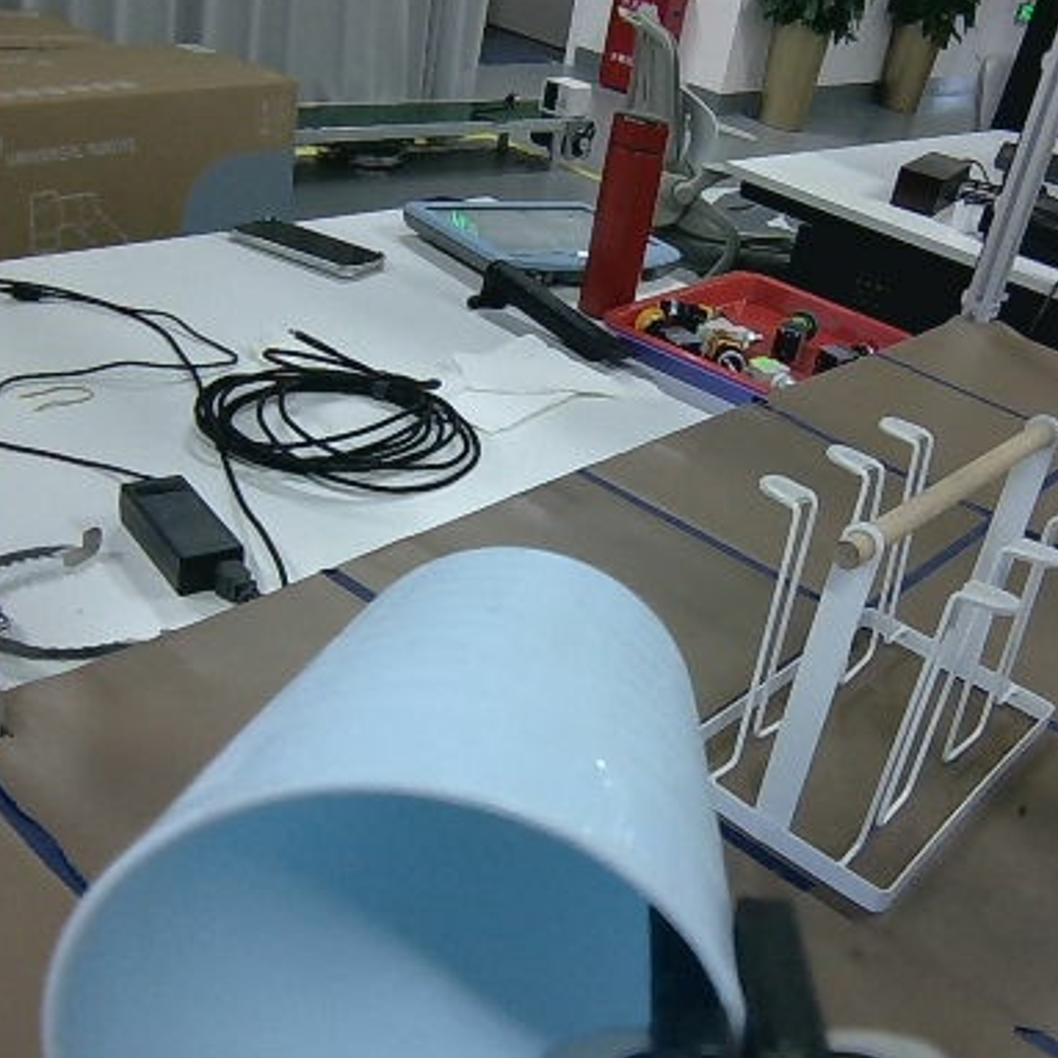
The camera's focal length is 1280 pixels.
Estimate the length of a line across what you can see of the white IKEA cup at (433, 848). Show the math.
Physical span ~ 7.1 cm
Endpoints: (79, 907), (709, 803)
Apparent span = sqrt((709 - 79)**2 + (907 - 803)**2) = 639 px
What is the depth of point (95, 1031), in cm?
14.1
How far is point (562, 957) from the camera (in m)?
0.181
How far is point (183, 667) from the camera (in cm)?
65.9
